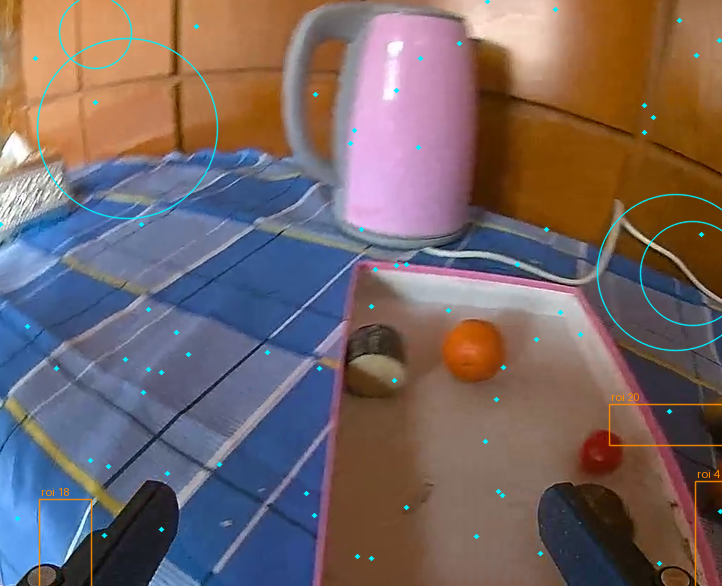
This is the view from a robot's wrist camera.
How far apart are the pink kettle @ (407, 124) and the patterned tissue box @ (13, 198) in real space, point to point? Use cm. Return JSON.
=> {"value_cm": 49.9}
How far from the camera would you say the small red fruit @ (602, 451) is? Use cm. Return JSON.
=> {"value_cm": 19.5}
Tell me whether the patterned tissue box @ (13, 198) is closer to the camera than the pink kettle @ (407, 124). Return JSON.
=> {"value": false}
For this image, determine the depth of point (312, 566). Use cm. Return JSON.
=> {"value_cm": 15.6}
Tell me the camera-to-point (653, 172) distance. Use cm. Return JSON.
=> {"value_cm": 43.5}
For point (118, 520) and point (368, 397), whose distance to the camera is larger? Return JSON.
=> {"value": "point (368, 397)"}
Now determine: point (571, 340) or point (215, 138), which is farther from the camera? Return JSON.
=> {"value": "point (215, 138)"}
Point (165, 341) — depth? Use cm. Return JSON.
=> {"value_cm": 28.2}
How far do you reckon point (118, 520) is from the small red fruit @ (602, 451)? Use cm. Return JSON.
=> {"value_cm": 22.2}
